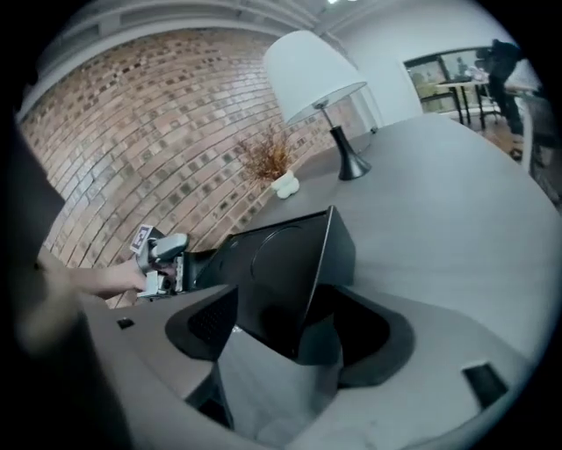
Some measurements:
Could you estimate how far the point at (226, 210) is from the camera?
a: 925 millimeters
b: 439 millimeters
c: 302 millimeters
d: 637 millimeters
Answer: d: 637 millimeters
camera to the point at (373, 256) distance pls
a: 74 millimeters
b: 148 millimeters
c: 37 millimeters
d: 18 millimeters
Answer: b: 148 millimeters
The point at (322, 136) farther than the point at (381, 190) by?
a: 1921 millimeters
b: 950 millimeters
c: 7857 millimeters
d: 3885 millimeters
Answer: b: 950 millimeters
